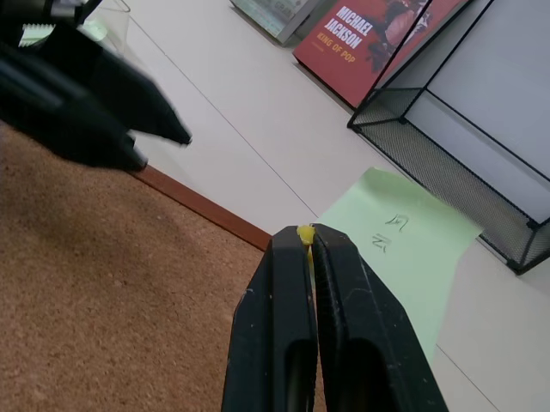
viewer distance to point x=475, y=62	52.3 centimetres
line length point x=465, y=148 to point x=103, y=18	54.5 centimetres
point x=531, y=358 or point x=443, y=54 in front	Point x=531, y=358
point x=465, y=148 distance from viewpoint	54.5 centimetres
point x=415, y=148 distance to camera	52.7 centimetres
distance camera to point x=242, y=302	6.7 centimetres
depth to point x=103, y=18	36.5 centimetres
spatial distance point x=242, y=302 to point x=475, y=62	61.3 centimetres
